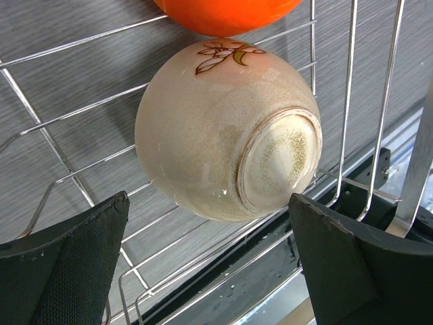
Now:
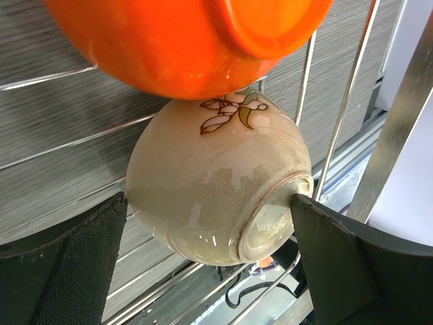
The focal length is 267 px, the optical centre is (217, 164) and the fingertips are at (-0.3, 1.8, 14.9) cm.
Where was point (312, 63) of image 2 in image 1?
[360, 21]
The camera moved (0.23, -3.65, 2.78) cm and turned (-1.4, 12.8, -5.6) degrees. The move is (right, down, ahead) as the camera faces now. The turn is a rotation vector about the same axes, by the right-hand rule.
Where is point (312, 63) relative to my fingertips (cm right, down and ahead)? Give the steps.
In image 1: (360, 21)
Lens distortion: small
Without the rotation = (360, 21) rotated by (1.4, -12.8, 5.6) degrees = (304, 37)
Shift in y = 37 - 63 = -26 px
Pixels from centre = 37 - 164 = -127 px
Depth = (focal length · move down - pixels from centre · move ahead) / shift = (267 · (-3.65) - (-127) · 2.78) / (-26) = (-974.55 - (-353.06)) / (-26) = -621.49 / (-26) = 23.9 cm
Right of the camera ≈ 8.7 cm
Down from the camera ≈ -9.1 cm
From the fingertips = (right, down, depth) - fingertips = (8.7, -9.1, 23.9) - (-0.3, 1.8, 14.9) = (9.0, -10.9, 9.0) cm
If I closed now, would that point be between the fingertips? no
